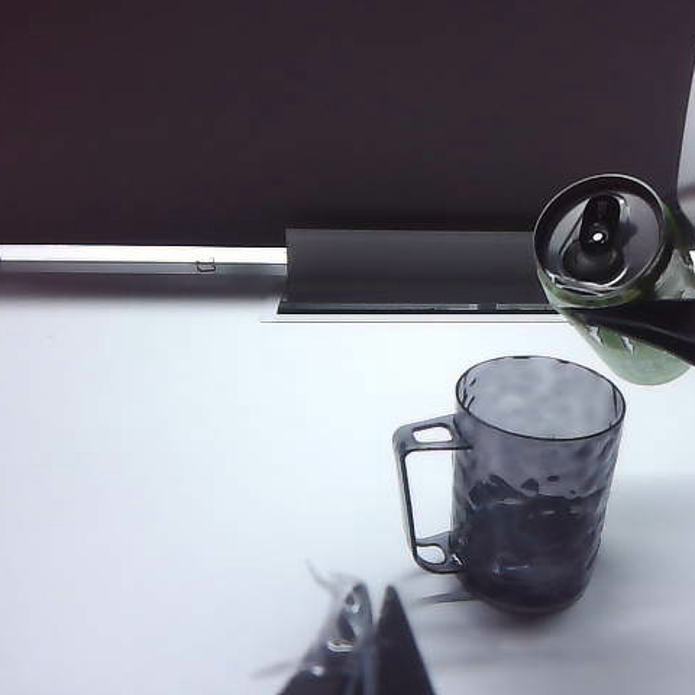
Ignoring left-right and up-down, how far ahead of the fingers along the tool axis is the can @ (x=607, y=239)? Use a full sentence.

The remaining forward travel before the fingers are even with the can @ (x=607, y=239) is 0.186 m.

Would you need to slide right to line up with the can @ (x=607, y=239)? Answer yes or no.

yes

